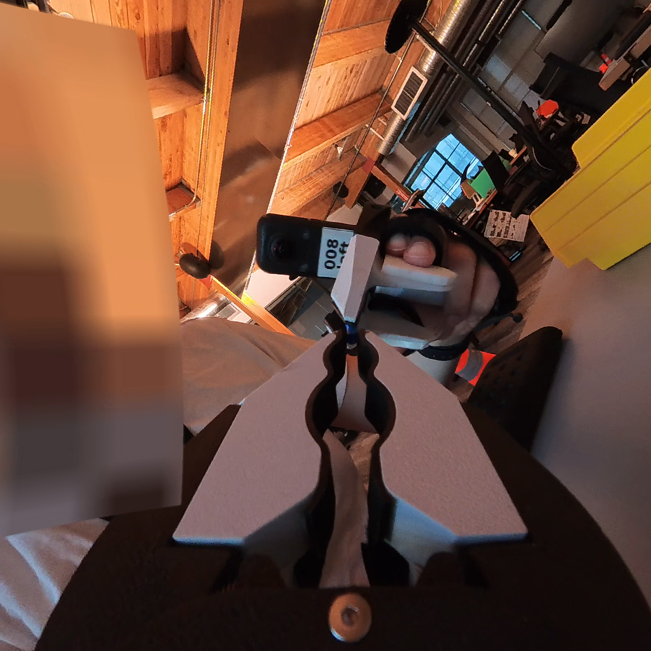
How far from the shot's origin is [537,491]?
65mm

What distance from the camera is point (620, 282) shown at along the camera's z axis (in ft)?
1.080

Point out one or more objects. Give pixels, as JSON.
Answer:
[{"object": "blue pin", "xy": [349, 330]}]

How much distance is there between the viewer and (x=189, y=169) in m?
4.340

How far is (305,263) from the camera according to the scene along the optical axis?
298 mm

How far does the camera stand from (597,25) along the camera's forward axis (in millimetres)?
4845

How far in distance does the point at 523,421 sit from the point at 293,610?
0.920ft

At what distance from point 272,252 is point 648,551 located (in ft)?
0.925

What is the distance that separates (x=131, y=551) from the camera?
0.061m

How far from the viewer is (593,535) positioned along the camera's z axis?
56 mm

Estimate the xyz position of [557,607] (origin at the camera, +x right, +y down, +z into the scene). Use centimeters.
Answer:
(3.5, 4.2, 4.7)

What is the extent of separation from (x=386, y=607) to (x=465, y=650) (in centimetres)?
1.1

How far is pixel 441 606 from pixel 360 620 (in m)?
0.012

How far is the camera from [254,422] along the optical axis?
0.292 ft

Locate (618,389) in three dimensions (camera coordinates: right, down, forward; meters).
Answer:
(0.200, 0.045, 0.226)
